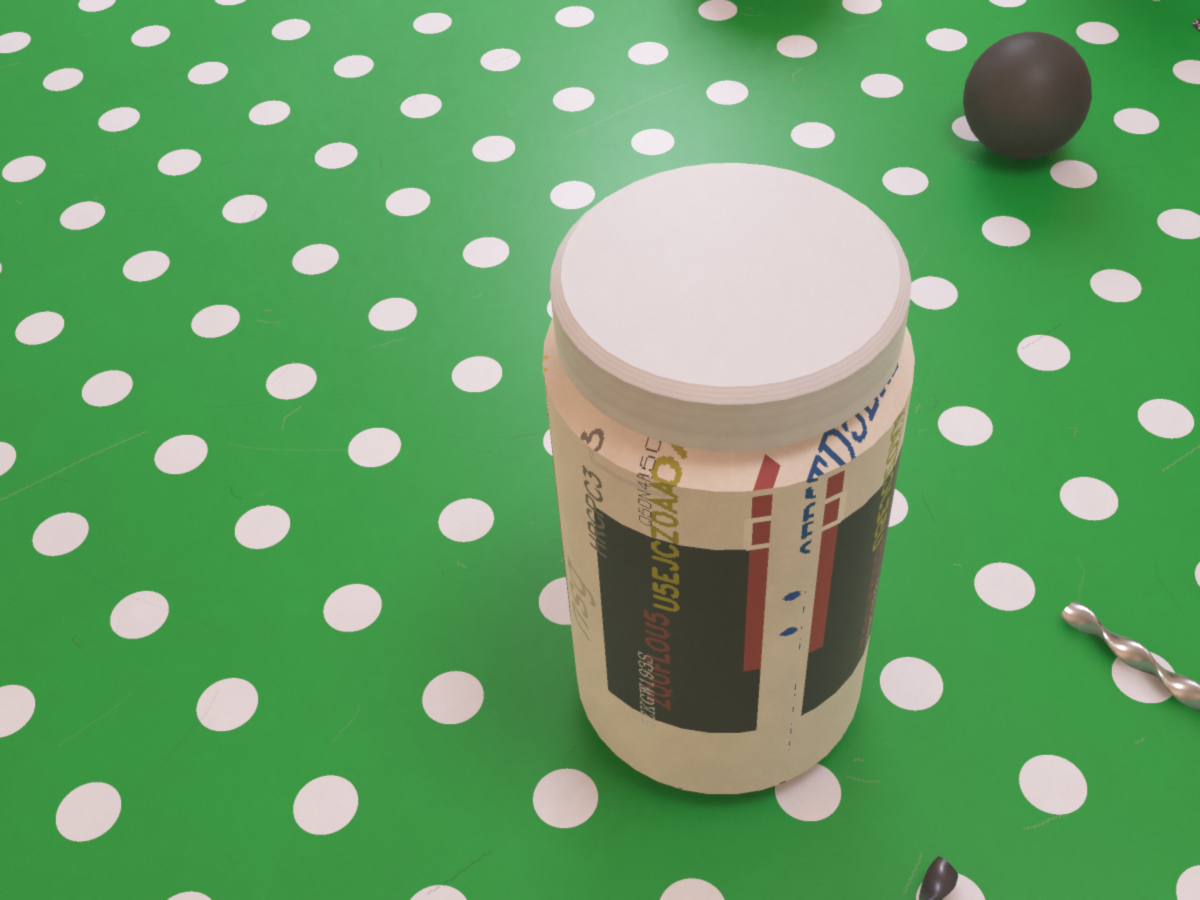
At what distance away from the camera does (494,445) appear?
38.8 cm

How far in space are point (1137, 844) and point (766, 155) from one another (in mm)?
256

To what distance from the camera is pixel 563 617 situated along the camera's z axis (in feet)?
1.144

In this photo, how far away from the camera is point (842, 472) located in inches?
9.25

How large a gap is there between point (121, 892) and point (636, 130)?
0.296 metres

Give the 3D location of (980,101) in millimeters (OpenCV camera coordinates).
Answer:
(120, -110, 443)

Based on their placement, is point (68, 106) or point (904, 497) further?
point (68, 106)

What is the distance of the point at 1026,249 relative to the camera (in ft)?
1.418

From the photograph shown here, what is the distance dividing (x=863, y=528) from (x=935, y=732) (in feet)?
0.295

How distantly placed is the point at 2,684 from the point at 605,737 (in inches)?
5.92

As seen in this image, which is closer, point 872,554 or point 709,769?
point 872,554

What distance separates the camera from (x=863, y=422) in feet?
0.774

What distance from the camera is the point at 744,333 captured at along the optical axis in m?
0.227

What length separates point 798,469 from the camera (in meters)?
0.231

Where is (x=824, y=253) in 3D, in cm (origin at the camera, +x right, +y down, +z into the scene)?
(3.8, -3.4, 23.9)

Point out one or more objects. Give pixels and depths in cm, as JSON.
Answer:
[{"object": "ball", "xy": [1027, 95], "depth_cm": 43.3}]

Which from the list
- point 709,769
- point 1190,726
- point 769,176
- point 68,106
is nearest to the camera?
point 769,176

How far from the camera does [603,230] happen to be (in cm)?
24.6
